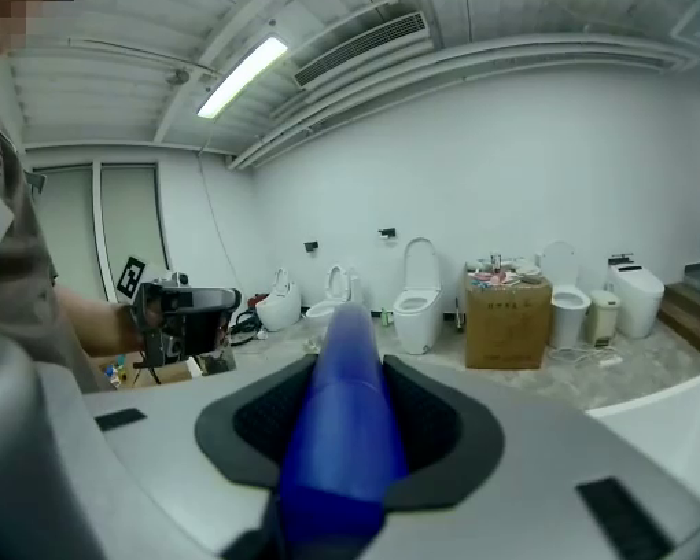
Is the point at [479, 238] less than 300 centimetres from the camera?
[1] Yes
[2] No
1
